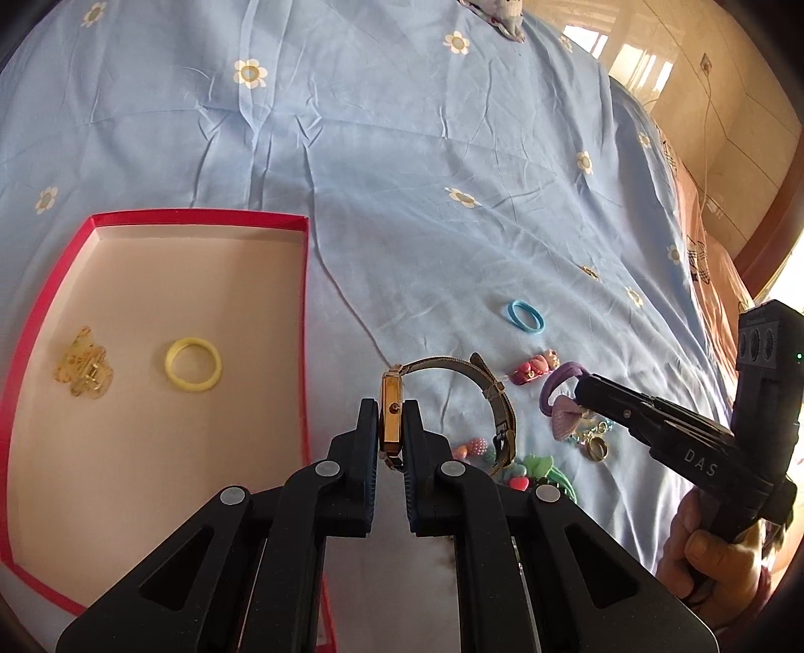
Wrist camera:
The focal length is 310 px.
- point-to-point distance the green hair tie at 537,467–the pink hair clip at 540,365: 9.1 centimeters
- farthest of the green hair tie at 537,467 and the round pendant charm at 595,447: the round pendant charm
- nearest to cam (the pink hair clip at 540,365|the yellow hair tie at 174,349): the yellow hair tie
